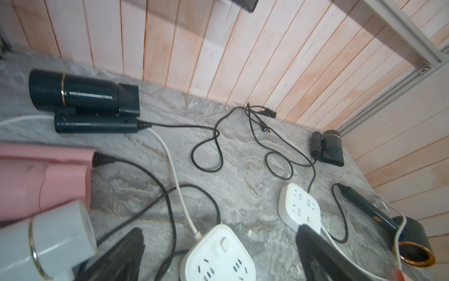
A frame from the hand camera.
### State the lateral offset of the pink blow dryer at [44, 173] with respect to the gripper tips. Spell it out.
twenty-one centimetres left

### how much further forward from fingertips to the pink blow dryer at [44, 173]
Spell it out.
nine centimetres

